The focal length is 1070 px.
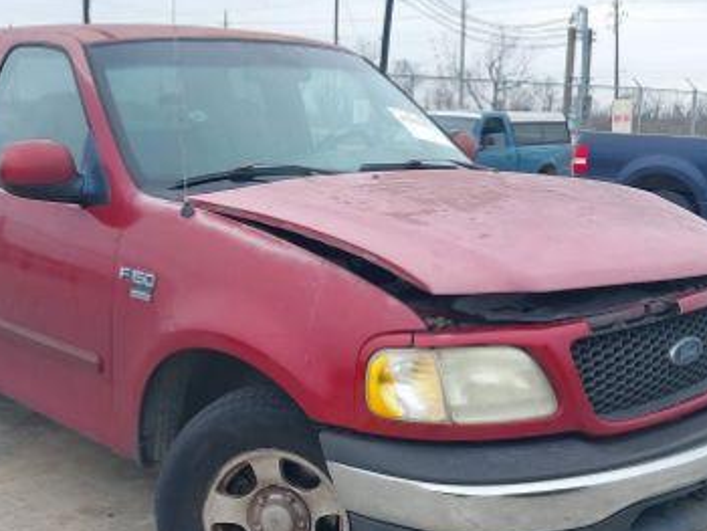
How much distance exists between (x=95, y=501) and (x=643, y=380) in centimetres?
230

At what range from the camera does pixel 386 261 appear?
2.82 m

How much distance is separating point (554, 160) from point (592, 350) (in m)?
13.9

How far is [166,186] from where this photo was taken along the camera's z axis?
11.9 feet

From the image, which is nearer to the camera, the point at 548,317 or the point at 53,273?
the point at 548,317

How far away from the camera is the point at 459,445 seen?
9.05ft

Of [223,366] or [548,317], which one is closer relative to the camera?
[548,317]

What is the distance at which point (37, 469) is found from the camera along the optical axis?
15.0 ft

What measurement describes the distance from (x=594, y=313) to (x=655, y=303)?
26 centimetres

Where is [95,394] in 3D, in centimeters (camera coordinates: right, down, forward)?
(-91, 46, 373)

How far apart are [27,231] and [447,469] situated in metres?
2.04

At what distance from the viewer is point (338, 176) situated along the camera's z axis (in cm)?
375

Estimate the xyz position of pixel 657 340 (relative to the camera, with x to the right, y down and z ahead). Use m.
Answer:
(0.87, 0.22, 3.10)

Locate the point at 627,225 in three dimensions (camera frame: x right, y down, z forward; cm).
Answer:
(85, -12, 340)

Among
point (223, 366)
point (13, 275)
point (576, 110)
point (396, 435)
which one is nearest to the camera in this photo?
point (396, 435)

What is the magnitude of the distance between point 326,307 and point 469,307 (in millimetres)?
379

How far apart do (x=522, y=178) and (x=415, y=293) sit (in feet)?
4.74

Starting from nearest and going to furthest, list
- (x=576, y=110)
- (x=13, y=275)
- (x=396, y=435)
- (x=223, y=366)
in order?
(x=396, y=435), (x=223, y=366), (x=13, y=275), (x=576, y=110)

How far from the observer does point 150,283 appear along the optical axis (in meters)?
3.39

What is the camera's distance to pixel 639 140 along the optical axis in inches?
462

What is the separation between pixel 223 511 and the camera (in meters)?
3.19

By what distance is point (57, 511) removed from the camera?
412 cm

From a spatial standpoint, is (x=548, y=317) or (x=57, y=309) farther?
(x=57, y=309)
